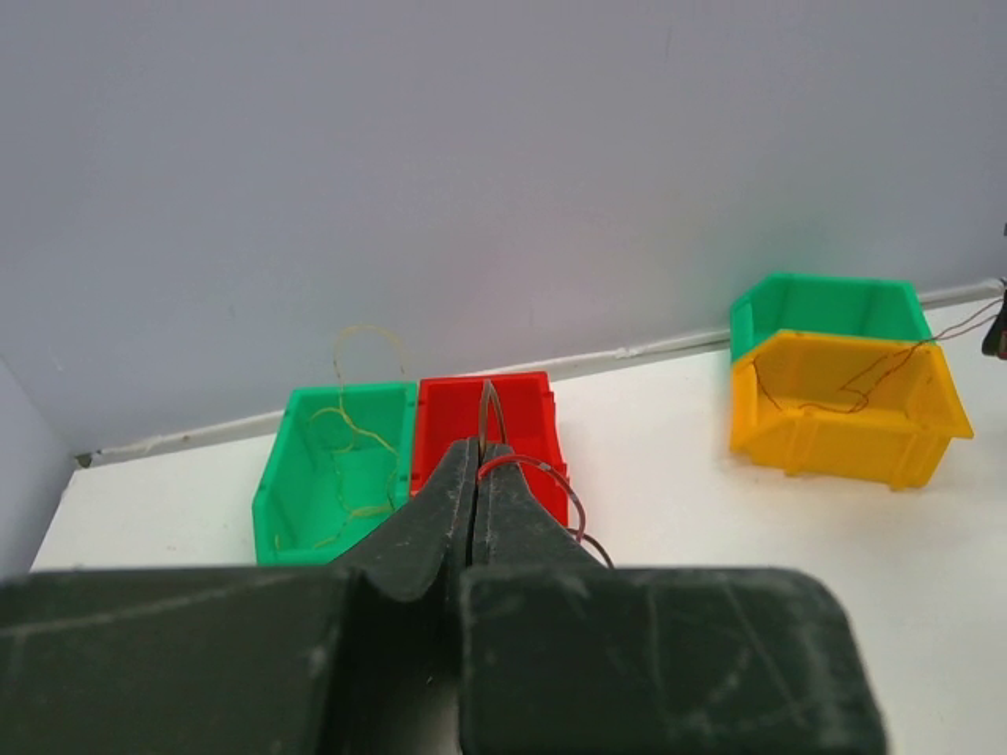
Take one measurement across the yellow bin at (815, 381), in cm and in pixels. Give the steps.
Actual size ~ 13.2 cm
Edges: (845, 476), (857, 338)
Size in pixels = sqrt((857 - 845)**2 + (476 - 338)**2) = 139 px
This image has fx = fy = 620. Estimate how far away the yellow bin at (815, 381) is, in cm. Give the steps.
Depth = focal length * actual size / size in pixels = 620 * 13.2 / 139 = 58.9 cm
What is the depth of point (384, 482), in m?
0.579
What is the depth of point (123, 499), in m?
0.586
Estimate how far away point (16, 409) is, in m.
0.583
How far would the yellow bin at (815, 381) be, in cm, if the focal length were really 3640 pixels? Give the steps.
Depth = focal length * actual size / size in pixels = 3640 * 13.2 / 139 = 345.7 cm
